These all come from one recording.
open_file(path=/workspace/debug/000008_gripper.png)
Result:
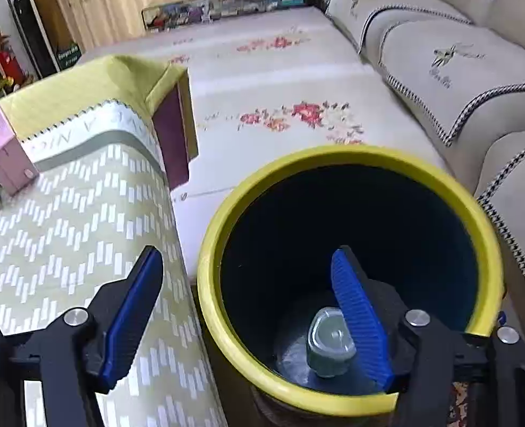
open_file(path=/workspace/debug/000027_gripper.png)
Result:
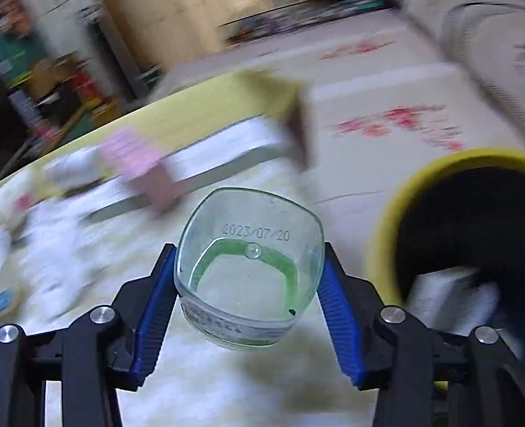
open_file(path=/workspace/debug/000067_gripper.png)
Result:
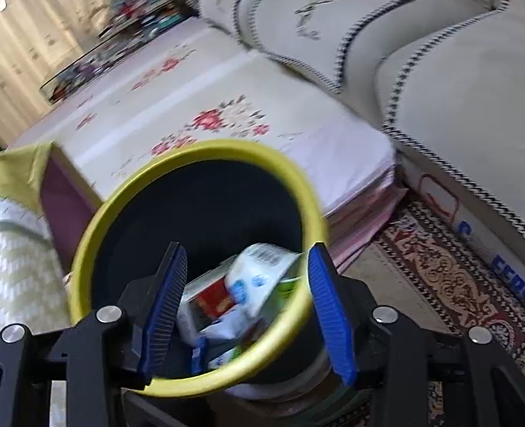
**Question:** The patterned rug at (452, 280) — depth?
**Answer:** Close to 77.5 centimetres.

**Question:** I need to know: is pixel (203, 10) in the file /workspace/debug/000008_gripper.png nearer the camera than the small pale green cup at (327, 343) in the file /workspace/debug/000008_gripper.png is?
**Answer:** no

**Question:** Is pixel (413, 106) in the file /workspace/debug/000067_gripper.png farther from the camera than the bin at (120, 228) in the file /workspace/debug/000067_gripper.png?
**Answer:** yes

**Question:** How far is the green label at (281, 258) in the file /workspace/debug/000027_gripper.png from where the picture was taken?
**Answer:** Depth: 12.0 centimetres.

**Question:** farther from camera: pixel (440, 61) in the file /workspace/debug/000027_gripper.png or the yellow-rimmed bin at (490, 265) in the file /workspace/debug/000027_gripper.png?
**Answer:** Farther: pixel (440, 61) in the file /workspace/debug/000027_gripper.png

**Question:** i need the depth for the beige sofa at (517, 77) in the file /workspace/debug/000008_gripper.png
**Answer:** Depth: 68.2 centimetres.

